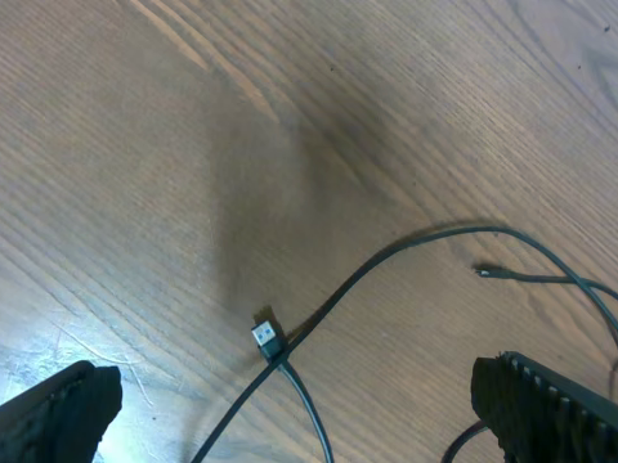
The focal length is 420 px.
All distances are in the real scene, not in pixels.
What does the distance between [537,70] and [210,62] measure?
0.941 ft

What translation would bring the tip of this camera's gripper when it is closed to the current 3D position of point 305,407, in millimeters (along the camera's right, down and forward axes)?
(2, 82, 181)

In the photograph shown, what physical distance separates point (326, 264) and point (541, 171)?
8.28 inches

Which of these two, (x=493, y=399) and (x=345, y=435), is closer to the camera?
(x=493, y=399)

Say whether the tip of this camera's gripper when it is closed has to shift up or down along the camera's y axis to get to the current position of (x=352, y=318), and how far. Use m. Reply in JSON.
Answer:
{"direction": "down", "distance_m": 0.027}

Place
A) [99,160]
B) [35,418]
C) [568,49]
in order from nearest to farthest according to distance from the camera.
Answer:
[35,418], [99,160], [568,49]

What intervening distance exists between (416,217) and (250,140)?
136mm

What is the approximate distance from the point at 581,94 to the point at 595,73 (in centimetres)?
3.1

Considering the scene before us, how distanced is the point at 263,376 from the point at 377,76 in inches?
9.38

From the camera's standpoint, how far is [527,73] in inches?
14.66

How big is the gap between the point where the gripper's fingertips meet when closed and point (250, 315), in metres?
0.183

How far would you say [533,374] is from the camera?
3.11 inches

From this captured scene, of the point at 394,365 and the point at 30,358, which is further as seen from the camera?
the point at 394,365

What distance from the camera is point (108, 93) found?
269 millimetres

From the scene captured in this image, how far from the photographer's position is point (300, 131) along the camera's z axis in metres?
0.303

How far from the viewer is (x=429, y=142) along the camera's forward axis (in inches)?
13.10

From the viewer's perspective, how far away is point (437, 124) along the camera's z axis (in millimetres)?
337

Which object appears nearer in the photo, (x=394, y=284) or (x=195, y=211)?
(x=195, y=211)

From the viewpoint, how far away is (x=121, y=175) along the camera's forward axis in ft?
0.865

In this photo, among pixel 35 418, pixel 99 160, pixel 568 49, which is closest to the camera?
pixel 35 418

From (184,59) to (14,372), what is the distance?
0.732 ft

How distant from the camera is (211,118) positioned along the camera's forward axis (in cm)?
28.6

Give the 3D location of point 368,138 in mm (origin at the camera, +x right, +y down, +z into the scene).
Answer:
(45, -71, 318)

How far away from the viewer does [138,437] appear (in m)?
0.245

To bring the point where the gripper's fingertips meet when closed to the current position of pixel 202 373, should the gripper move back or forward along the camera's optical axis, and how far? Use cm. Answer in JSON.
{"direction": "forward", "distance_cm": 16.5}

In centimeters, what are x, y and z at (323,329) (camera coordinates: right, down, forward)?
(1.0, 6.7, 28.7)

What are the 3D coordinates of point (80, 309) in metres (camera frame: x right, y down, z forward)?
(-0.138, 0.047, 0.246)
